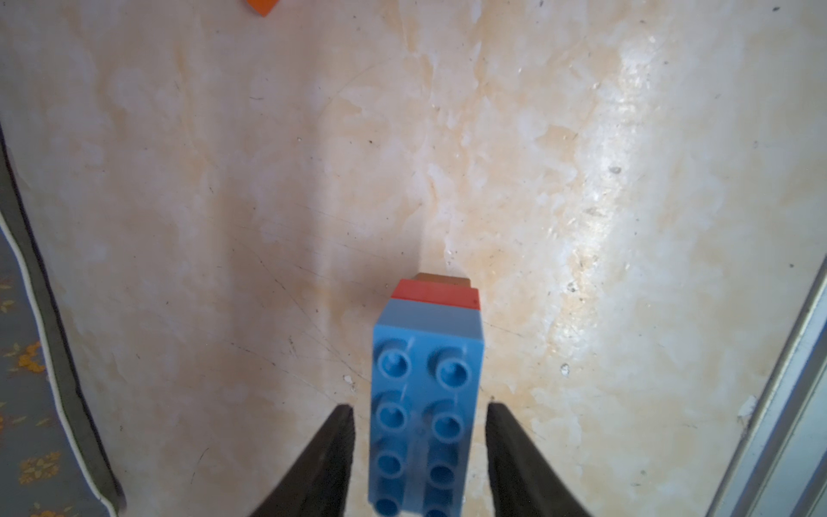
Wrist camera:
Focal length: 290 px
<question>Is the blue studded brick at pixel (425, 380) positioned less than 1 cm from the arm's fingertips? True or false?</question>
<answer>False.</answer>
